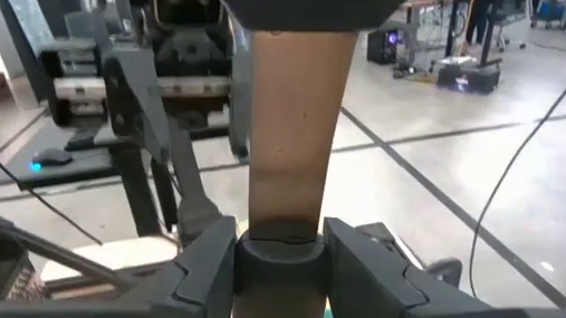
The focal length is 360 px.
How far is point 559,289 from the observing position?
170.6cm

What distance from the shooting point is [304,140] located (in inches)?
3.33

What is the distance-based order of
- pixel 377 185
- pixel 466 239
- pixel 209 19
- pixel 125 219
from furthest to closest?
pixel 377 185 > pixel 125 219 > pixel 466 239 > pixel 209 19

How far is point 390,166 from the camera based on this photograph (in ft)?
9.040

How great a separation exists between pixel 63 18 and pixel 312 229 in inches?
220.69

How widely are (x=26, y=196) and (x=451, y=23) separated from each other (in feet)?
15.670

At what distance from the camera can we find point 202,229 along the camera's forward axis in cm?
60.6

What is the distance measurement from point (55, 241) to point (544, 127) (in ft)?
12.414

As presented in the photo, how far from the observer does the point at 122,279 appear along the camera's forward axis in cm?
62.7

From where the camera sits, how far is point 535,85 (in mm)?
4042

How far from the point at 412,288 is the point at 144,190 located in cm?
112.4

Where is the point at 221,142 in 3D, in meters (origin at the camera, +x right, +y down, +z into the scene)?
(-0.570, -0.152, 3.292)

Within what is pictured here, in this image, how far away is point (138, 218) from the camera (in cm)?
112.7

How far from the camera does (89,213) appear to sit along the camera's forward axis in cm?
239.4

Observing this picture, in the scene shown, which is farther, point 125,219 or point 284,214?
point 125,219

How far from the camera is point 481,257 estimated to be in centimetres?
190.2

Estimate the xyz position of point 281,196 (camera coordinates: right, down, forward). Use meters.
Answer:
(-0.001, 0.010, 0.091)

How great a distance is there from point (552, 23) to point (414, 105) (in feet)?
12.876

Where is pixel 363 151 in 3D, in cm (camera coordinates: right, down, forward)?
(64.6, -6.1, 301.7)

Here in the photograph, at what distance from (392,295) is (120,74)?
19.3 centimetres

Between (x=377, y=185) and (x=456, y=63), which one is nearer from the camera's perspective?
(x=377, y=185)

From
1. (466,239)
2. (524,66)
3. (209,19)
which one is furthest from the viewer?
(524,66)

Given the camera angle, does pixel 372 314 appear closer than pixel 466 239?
Yes
